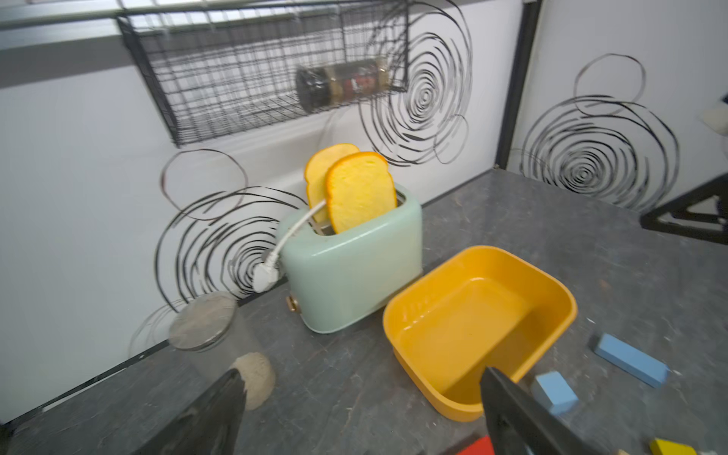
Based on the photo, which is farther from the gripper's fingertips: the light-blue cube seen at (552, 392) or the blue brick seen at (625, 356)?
The blue brick.
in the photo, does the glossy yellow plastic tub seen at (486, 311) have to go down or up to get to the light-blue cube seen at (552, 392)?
Down.
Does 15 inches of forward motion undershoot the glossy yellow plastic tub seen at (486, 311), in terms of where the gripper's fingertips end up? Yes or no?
No.
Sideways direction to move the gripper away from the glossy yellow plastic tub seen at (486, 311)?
Left.
